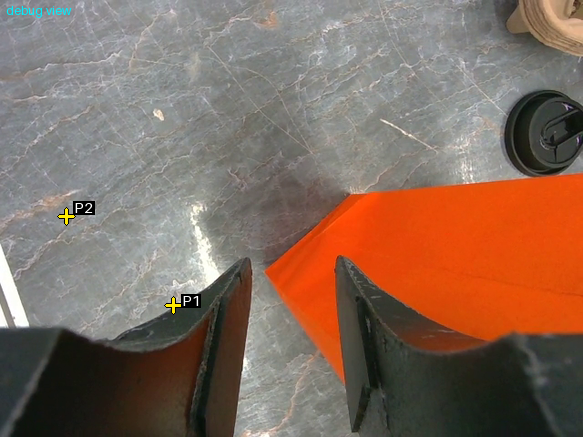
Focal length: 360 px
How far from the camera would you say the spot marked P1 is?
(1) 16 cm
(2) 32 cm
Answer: 2
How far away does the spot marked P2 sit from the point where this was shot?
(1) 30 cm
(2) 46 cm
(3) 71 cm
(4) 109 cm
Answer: 1
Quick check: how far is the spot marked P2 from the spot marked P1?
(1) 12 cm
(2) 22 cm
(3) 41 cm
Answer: 1
